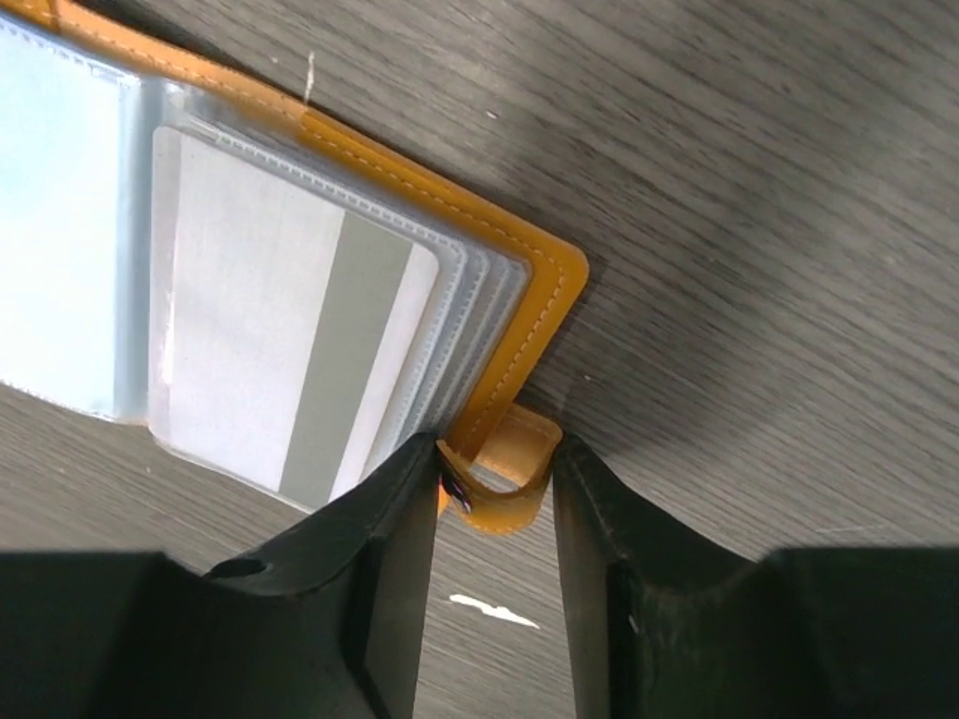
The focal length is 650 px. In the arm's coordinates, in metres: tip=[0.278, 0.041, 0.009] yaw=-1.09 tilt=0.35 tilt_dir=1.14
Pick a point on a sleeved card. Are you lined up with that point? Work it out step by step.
Sleeved card: pixel (282, 345)
Where the gripper would land: (491, 446)
Gap right in the picture ≈ -0.042 m
Gap up in the picture ≈ 0.028 m
Picture right, in the arm's axes = (cos(yaw), sin(yaw)) = (cos(-1.09), sin(-1.09)) = (0.462, -0.887)
Picture up, in the arm's axes = (-sin(yaw), cos(yaw)) = (0.887, 0.462)
Move = gap right × picture right + gap up × picture up = -0.042 × (0.462, -0.887) + 0.028 × (0.887, 0.462) = (0.005, 0.050) m
Target = tip + move = (0.278, 0.041) + (0.005, 0.050) = (0.283, 0.091) m
Length of the move = √(0.005² + 0.050²) = 0.050 m
Lined up (within 0.02 m)? 0.050 ≥ 0.02, so no
